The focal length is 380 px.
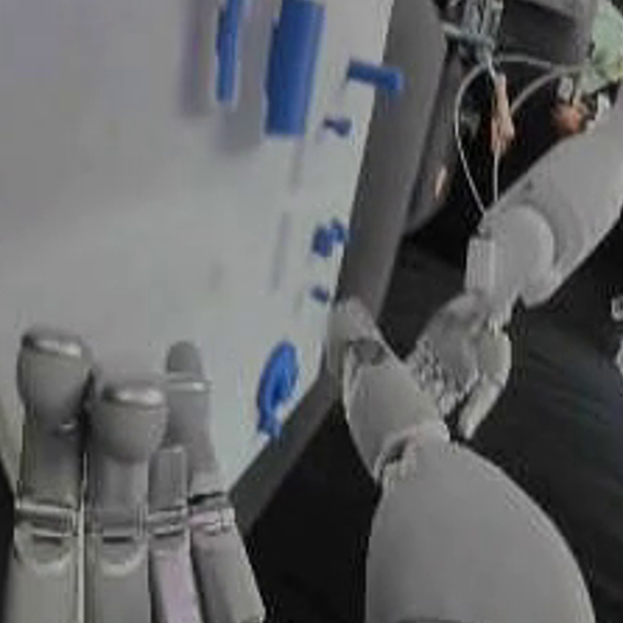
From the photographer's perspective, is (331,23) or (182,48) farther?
(331,23)

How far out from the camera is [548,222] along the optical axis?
1.436 feet

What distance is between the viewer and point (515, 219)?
0.442 m

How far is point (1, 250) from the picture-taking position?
0.099 meters

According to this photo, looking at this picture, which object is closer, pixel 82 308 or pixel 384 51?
pixel 82 308

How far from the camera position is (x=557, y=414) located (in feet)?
5.476

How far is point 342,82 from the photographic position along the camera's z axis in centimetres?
30.7

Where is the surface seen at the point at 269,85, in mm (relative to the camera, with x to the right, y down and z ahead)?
(-20, -97, 191)

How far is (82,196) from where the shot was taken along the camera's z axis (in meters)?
0.127

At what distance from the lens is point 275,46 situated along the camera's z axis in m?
0.183

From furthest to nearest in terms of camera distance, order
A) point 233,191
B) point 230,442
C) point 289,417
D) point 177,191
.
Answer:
1. point 289,417
2. point 230,442
3. point 233,191
4. point 177,191

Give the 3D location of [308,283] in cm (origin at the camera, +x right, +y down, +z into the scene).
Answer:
(-0.3, -2.3, 38.1)

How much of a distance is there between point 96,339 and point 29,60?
0.310 feet

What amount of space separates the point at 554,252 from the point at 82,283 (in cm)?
50.3

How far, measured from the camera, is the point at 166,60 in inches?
5.73

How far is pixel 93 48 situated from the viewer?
0.371 ft

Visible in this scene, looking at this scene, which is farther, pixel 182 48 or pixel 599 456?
pixel 599 456

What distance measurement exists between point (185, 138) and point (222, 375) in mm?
142

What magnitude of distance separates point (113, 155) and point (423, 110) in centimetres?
65.1

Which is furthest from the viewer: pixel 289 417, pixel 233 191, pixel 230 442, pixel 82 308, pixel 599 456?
pixel 599 456

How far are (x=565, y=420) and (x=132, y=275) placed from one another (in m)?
2.074

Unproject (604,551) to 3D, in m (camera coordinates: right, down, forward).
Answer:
(1.118, 0.627, 1.029)

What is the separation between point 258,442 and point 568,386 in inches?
87.63
